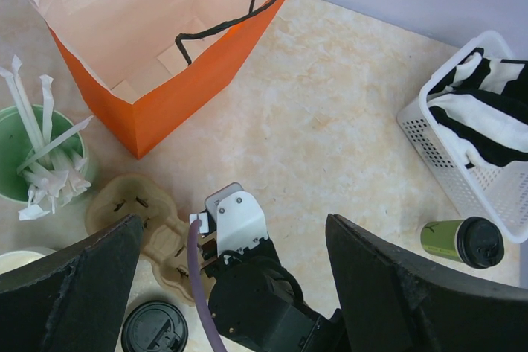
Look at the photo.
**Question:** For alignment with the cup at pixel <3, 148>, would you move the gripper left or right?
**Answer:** left

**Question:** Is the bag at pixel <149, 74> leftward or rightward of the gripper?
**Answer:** left

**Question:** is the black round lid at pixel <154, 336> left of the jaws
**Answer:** yes

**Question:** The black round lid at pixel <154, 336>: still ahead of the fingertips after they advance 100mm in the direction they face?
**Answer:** no

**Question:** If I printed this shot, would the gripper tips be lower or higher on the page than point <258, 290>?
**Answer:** higher

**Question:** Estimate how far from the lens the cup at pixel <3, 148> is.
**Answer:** roughly 374mm

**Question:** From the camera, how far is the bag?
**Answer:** roughly 529mm

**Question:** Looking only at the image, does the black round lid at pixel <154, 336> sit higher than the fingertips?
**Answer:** no

